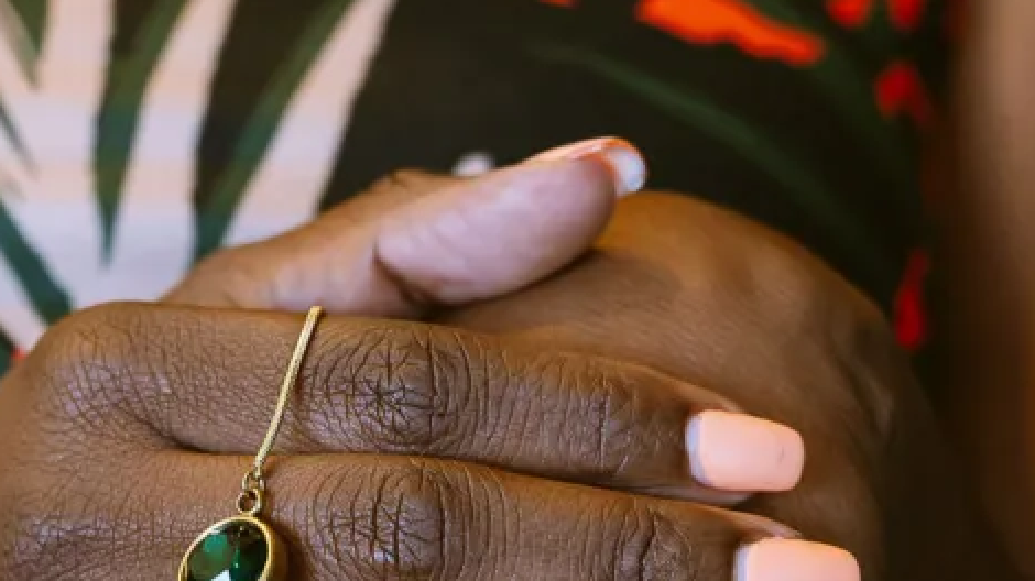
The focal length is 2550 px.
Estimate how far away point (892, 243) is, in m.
0.41
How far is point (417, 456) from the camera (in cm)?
32.1
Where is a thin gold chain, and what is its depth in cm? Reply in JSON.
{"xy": [276, 421], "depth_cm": 32.0}
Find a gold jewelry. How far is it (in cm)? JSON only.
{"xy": [238, 549], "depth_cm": 31.0}
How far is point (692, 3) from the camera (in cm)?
39.6
